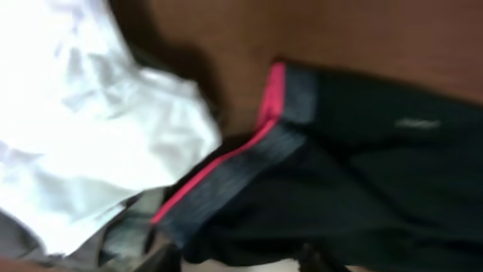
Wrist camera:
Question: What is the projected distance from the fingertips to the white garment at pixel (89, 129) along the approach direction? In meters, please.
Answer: approximately 0.164 meters

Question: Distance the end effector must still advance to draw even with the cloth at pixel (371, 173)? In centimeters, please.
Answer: approximately 22.6 centimeters

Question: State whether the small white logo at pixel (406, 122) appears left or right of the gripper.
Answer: right

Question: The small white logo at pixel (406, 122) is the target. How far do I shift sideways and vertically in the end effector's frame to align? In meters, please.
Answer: right 0.198 meters / down 0.040 meters

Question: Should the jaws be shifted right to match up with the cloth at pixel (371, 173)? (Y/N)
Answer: Y

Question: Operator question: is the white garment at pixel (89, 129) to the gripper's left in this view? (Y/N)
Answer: Y

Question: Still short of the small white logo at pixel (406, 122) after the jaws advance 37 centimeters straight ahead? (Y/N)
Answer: N

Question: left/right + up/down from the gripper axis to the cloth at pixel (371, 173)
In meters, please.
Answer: right 0.158 meters / down 0.096 meters

